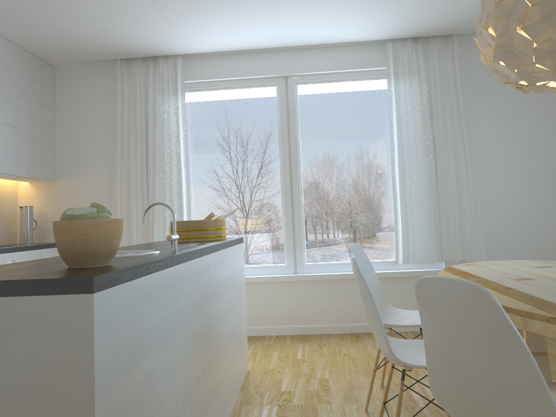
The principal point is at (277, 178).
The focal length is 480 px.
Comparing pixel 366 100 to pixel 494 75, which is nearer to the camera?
pixel 494 75

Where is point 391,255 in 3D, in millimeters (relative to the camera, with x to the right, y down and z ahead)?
(1072, 728, 4529)

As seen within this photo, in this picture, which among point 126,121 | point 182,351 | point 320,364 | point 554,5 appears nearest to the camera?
point 182,351

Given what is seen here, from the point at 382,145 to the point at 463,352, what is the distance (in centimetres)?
354

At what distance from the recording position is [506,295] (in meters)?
1.89

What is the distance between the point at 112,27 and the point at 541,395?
3.88 metres

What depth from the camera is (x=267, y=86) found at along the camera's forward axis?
15.6ft

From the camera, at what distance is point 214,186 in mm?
4713

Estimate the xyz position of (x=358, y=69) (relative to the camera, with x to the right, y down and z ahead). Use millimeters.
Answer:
(768, -1044, 4606)

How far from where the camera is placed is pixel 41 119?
4.55 metres

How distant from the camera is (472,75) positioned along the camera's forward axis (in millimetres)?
4517

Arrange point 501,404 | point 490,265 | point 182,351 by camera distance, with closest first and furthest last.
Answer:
point 501,404, point 182,351, point 490,265

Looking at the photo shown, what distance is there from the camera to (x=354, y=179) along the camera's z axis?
4613mm

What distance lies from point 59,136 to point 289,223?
96.0 inches

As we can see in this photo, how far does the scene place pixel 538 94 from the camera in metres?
4.46

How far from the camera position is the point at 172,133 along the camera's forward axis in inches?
182

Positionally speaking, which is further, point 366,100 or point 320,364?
point 366,100

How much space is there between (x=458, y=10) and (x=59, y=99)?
382cm

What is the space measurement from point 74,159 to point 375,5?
10.4 feet

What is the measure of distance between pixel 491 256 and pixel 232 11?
3110mm

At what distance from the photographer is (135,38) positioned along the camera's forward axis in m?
4.20

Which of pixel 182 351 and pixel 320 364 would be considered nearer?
pixel 182 351

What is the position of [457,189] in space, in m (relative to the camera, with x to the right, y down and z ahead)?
(1.62, 0.10, 4.35)
